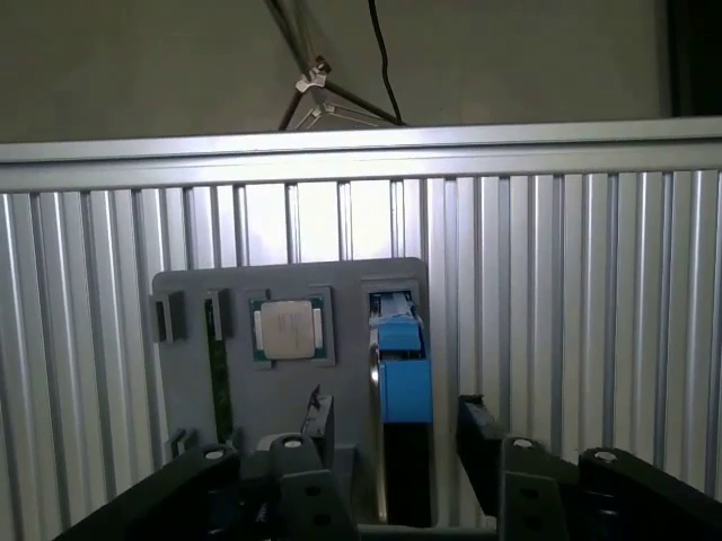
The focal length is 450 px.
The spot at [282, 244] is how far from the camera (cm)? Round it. About 33 centimeters.
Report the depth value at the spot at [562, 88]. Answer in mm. Depth: 1050 millimeters.
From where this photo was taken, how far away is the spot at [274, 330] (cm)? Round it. Somewhere near 32 centimeters.
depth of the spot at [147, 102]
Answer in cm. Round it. That's 109 centimeters.
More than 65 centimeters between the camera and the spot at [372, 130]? no
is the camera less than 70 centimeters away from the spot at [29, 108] no
